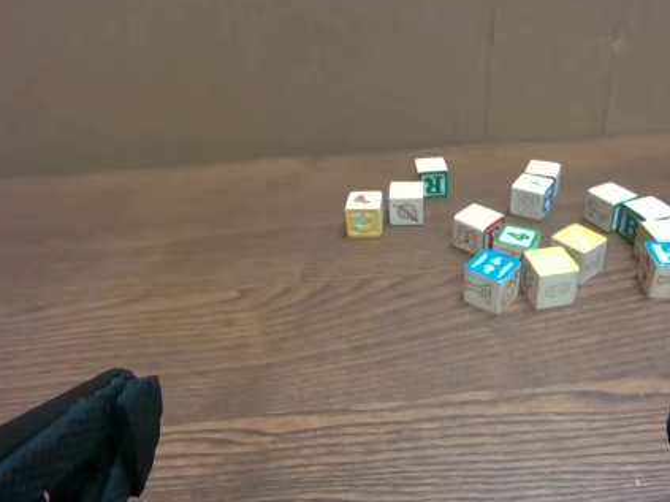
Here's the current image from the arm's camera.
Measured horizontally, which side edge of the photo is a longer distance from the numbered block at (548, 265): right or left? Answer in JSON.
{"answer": "left"}

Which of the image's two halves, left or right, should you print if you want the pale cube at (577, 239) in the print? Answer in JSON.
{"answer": "right"}

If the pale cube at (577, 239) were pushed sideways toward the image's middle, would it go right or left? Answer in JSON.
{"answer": "left"}

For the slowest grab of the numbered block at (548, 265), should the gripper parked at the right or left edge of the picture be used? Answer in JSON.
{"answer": "left"}

